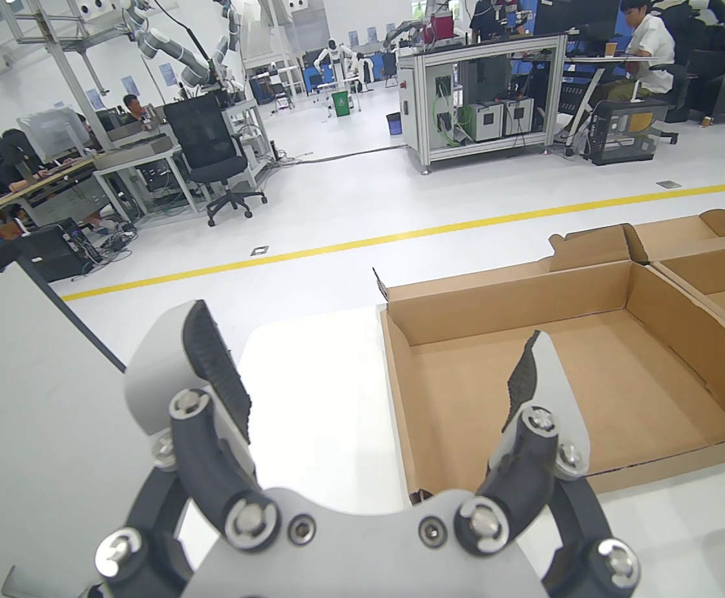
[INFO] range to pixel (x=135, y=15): 2.73 meters.
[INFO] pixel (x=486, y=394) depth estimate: 0.33 meters.
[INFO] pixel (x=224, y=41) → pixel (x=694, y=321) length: 5.05 meters.
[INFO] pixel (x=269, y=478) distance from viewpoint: 0.30 meters.
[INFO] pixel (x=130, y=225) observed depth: 3.27 meters.
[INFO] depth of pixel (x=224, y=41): 3.71 meters.
